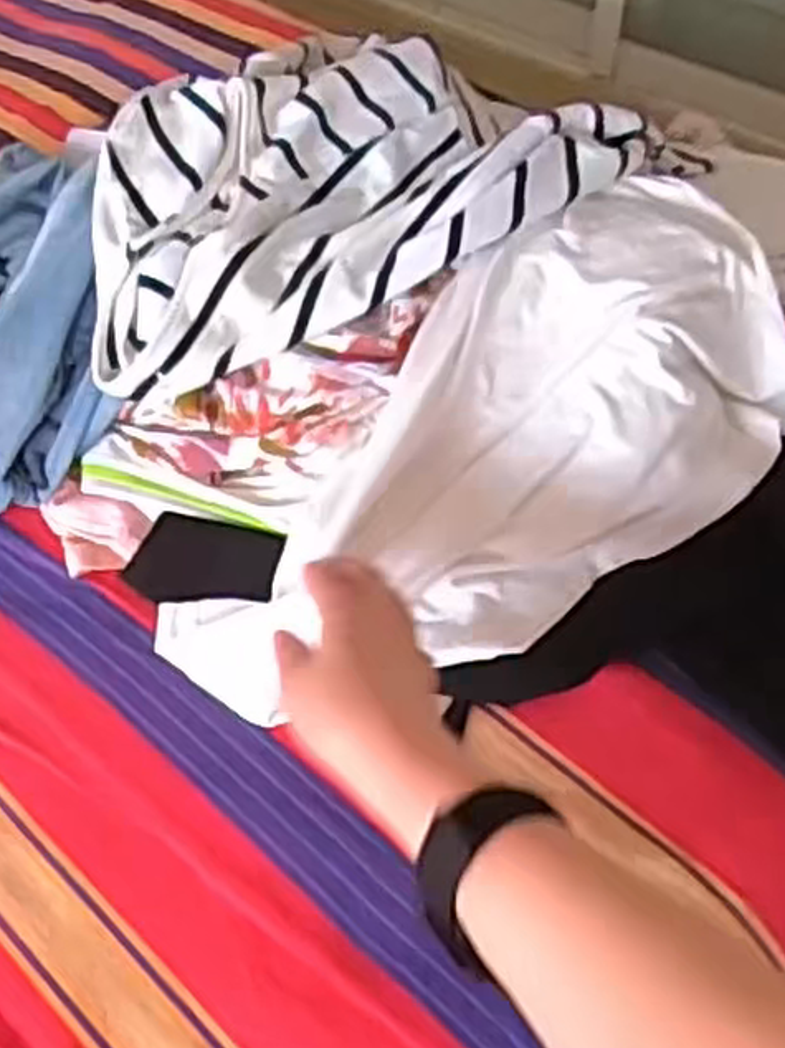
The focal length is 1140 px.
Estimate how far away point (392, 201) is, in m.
0.71
